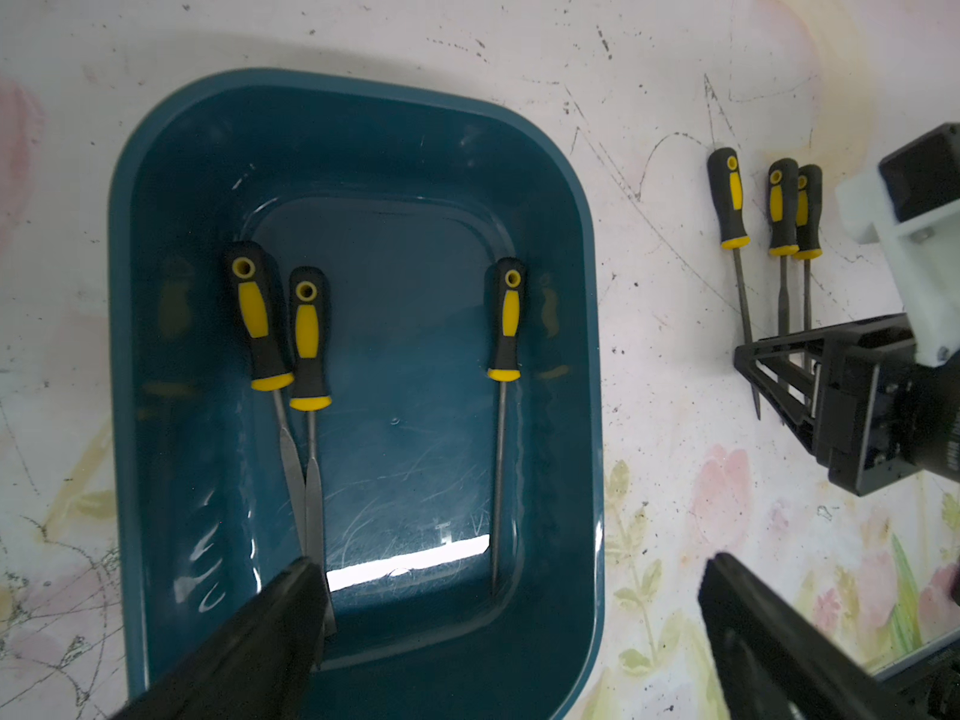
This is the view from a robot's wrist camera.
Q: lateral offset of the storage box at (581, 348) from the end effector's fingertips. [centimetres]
3.0 cm right
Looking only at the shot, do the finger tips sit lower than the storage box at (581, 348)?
yes
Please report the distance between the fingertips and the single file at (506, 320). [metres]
0.135 m
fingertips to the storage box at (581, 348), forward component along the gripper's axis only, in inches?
3.8 in
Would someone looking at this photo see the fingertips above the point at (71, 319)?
no
